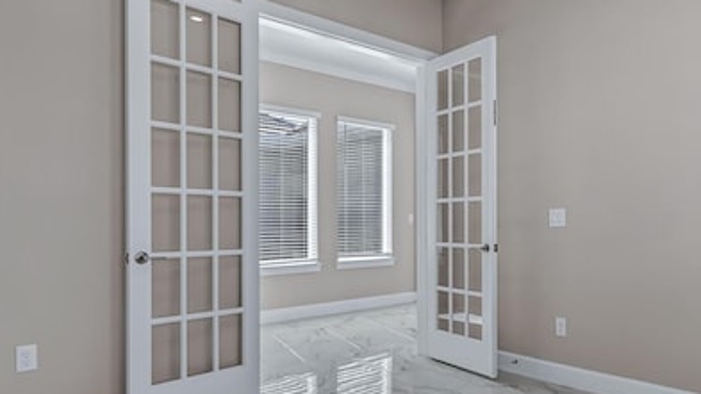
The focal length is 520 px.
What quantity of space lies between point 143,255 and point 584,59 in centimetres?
286

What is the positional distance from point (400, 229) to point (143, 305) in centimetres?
437

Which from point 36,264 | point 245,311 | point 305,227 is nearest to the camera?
point 36,264

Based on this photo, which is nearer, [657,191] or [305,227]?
[657,191]

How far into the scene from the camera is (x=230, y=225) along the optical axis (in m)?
3.23

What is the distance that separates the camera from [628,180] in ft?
9.75

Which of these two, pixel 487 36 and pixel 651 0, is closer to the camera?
pixel 651 0

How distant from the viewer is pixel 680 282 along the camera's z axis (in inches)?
107

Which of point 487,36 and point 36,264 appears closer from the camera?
point 36,264

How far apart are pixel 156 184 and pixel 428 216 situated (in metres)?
2.04

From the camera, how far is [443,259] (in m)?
4.05

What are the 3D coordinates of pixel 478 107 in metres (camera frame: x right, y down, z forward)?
(0.94, -0.65, 3.72)

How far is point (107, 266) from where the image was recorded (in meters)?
2.89

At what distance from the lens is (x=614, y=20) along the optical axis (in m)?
3.08

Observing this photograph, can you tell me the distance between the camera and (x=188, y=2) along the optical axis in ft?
10.1

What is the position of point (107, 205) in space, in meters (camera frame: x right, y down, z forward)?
(-1.22, 0.05, 2.90)

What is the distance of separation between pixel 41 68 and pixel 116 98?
0.33 metres

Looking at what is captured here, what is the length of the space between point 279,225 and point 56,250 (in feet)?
10.8

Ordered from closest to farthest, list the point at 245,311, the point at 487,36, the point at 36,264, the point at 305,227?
the point at 36,264, the point at 245,311, the point at 487,36, the point at 305,227

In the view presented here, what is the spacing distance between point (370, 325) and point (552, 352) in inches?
96.4

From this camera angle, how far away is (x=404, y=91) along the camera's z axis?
6909 millimetres

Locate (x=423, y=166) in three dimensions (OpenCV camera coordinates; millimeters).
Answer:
(611, -244, 4222)

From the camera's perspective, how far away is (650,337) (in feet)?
9.31
